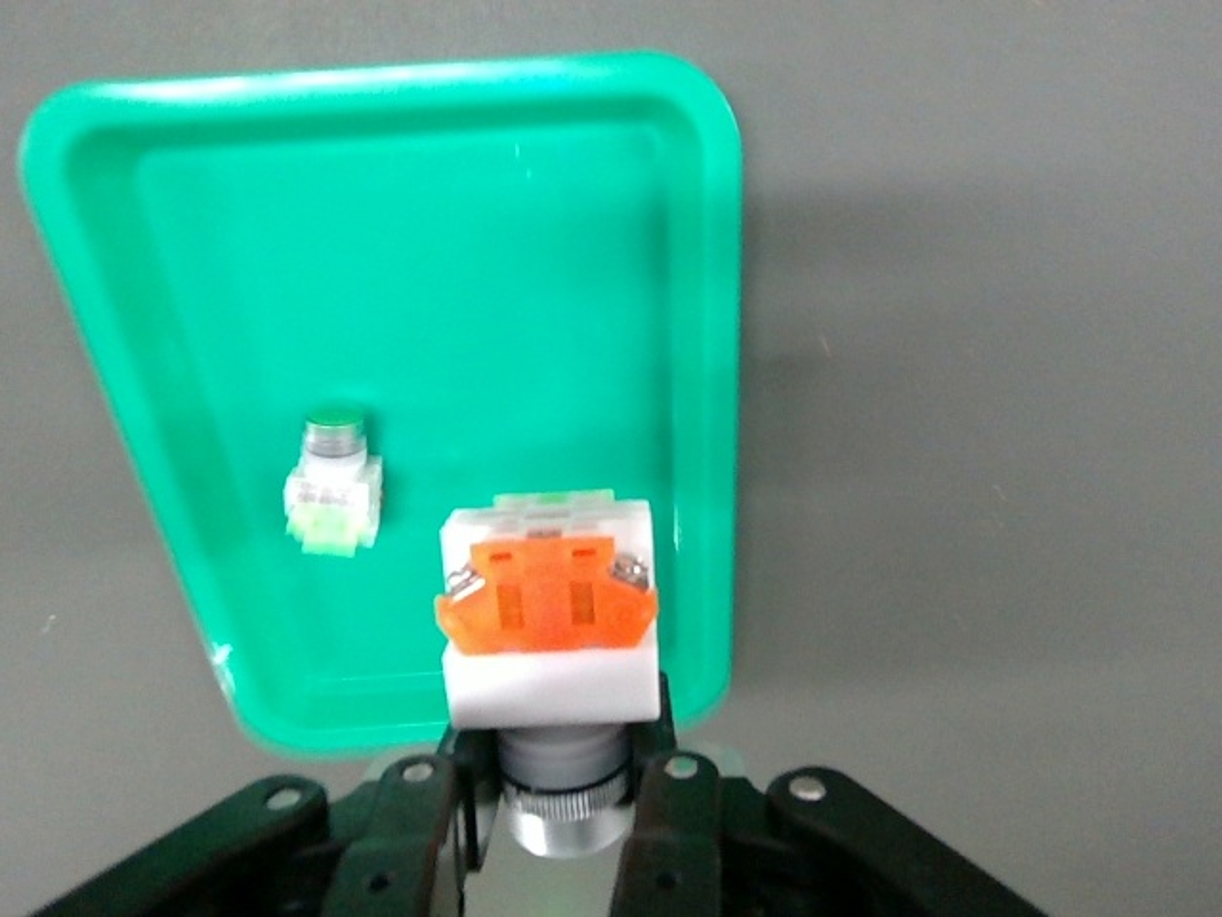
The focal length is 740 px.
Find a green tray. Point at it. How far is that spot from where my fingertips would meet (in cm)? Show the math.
Where the fingertips would meet: pixel (570, 746), depth ≈ 16.4 cm
Green tray: pixel (478, 253), depth ≈ 31.3 cm
Ahead = object depth − fingertip depth = 31.3 − 16.4 = 14.9 cm
Right of the fingertips ≈ -4.8 cm
Down from the fingertips ≈ -15.3 cm
Straight-line distance = √(ahead² + right² + down²) = √(14.9² + (-4.8)² + (-15.3)²) = 21.9 cm
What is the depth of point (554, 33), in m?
0.28
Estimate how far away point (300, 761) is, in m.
0.45
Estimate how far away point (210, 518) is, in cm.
34.6
